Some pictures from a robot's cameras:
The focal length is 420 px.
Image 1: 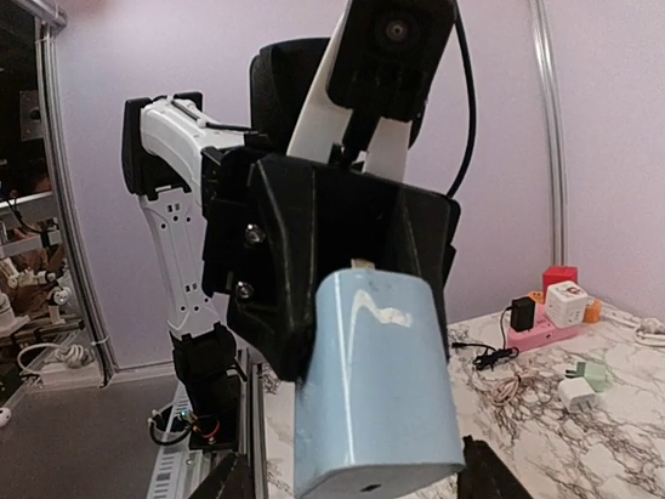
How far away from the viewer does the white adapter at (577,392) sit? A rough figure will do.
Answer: 46 cm
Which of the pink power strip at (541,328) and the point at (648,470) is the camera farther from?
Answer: the pink power strip at (541,328)
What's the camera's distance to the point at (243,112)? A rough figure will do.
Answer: 73 cm
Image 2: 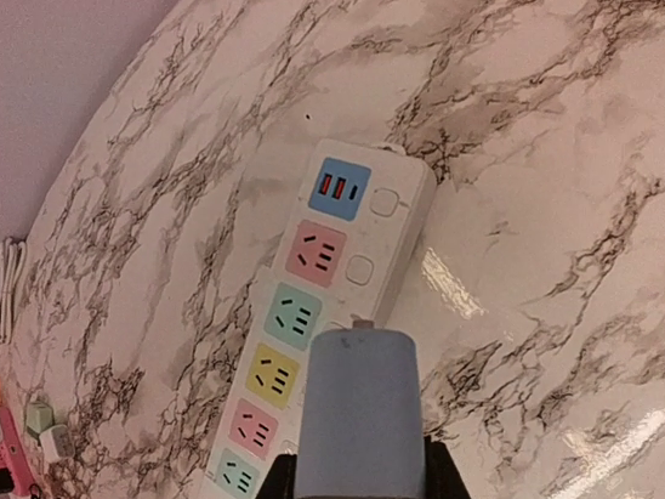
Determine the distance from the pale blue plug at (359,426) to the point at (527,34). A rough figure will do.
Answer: 28 cm
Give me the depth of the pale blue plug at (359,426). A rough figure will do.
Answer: 8 cm
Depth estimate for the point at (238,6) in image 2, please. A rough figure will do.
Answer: 37 cm
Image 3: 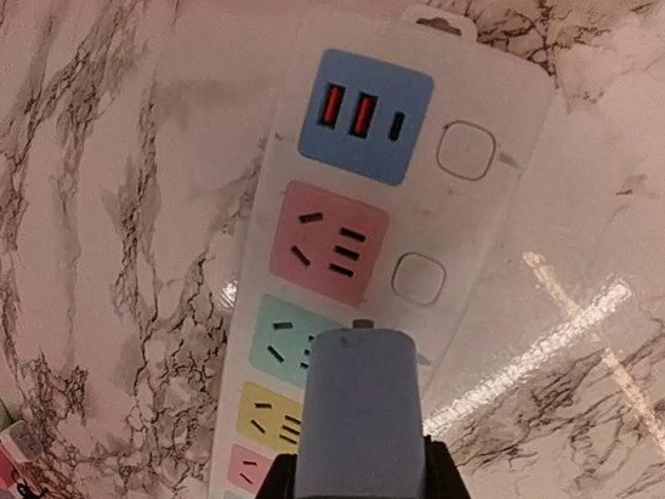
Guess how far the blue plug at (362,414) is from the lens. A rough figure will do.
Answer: 8 cm
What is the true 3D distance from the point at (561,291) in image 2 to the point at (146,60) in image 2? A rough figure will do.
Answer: 48 cm
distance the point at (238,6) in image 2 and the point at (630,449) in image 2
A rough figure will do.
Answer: 49 cm
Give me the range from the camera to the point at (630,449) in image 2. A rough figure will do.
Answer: 18 cm
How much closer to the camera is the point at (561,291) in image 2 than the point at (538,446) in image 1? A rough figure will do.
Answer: 20 cm
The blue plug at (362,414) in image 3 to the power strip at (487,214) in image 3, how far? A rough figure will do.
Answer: 7 cm
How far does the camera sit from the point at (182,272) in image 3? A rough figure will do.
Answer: 19 cm
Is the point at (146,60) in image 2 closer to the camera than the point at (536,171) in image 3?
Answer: no
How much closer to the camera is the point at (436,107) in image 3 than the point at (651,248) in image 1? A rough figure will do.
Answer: 51 cm
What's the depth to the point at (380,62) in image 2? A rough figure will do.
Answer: 29 cm
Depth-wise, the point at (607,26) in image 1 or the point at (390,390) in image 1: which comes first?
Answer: the point at (390,390) in image 1
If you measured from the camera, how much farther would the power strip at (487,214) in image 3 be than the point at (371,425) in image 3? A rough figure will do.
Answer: 3 cm
